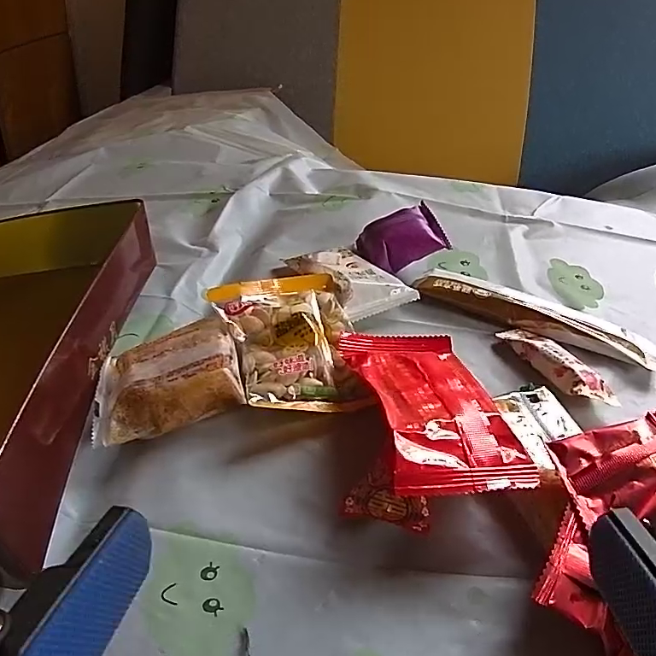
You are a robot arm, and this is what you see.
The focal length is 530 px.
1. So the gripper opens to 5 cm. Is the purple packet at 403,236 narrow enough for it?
yes
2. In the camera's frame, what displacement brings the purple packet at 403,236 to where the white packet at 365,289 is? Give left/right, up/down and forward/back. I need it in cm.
2.6 cm to the left, 4.2 cm down, 3.7 cm back
